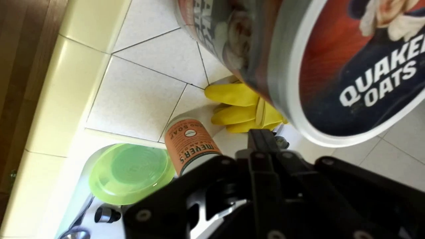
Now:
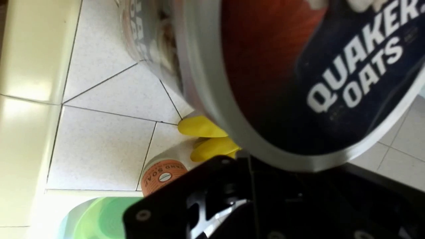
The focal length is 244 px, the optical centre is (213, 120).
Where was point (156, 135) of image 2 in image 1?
[184, 95]
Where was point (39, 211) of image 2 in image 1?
[76, 145]
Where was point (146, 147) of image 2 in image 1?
[174, 105]
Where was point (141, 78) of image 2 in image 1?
[182, 41]
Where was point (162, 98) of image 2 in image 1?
[196, 62]
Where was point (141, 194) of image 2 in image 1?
[164, 146]
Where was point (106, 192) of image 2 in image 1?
[133, 139]
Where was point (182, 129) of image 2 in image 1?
[208, 94]
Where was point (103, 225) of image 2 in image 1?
[115, 169]
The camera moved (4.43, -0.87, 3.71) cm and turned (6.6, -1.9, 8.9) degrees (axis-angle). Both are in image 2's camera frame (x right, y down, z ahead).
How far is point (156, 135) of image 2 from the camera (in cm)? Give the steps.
In image 1: (184, 95)
Lens distortion: small
With the camera's turn undone = (184, 95) rotated by (-6.6, 1.9, -8.9) degrees = (191, 127)
Shift in x = 191 - 156 = 35 px
Pixels from centre = 191 - 213 = -22 px
Depth = (focal length * move right - pixels from centre * move ahead) / shift = (244 * 4.43 - (-22) * 3.71) / 35 = (1080.92 - (-81.62)) / 35 = 1162.54 / 35 = 33.2 cm
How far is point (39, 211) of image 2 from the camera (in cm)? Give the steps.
In image 1: (76, 145)
Lens distortion: small
With the camera's turn undone = (76, 145) rotated by (-6.6, 1.9, -8.9) degrees = (91, 194)
Shift in x = 91 - 39 = 52 px
Pixels from centre = 91 - 213 = -122 px
Depth = (focal length * move right - pixels from centre * move ahead) / shift = (244 * 4.43 - (-122) * 3.71) / 52 = (1080.92 - (-452.62)) / 52 = 1533.54 / 52 = 29.5 cm
